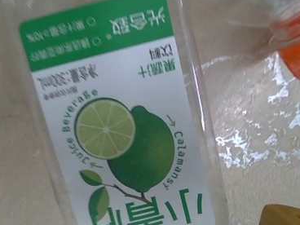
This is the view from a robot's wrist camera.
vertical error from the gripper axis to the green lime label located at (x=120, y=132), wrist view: Up 0.5 in
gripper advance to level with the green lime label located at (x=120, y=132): 1.2 in
